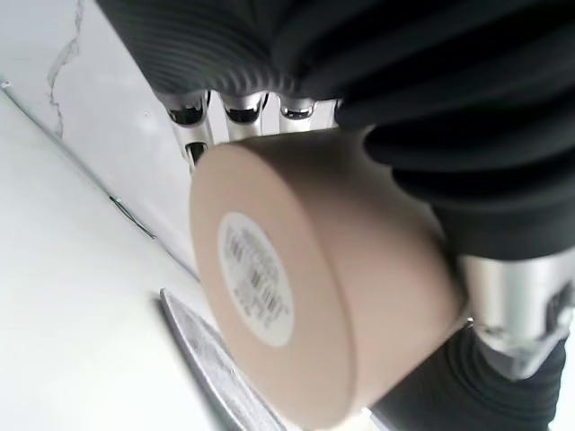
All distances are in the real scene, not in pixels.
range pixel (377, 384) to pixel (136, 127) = 23 inches
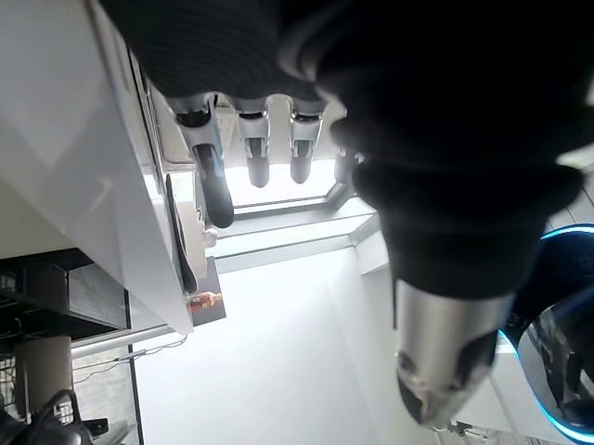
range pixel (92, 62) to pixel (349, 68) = 2 inches
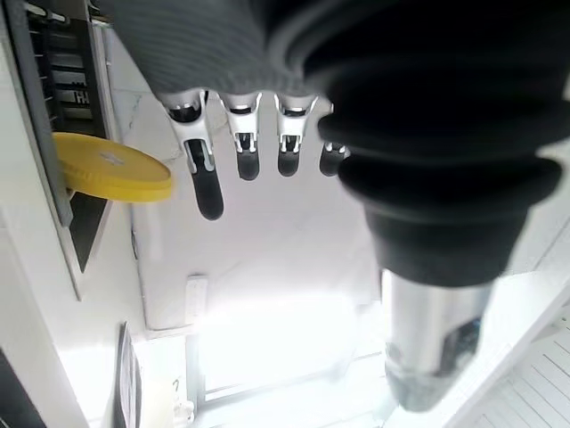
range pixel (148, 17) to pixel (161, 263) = 37 inches
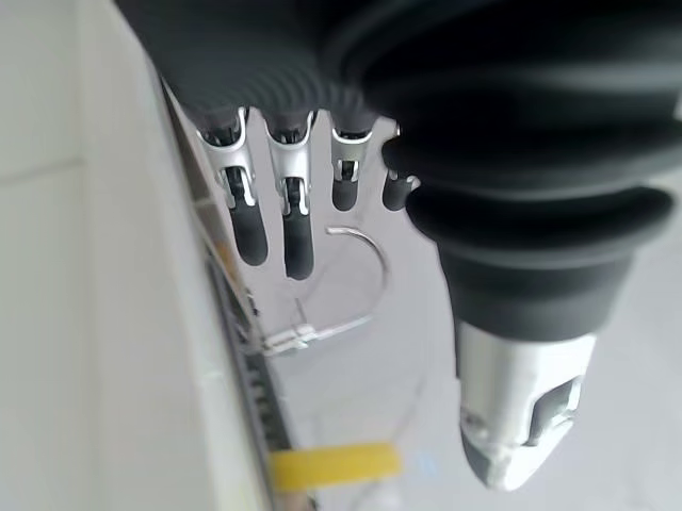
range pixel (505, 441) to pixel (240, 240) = 5 inches
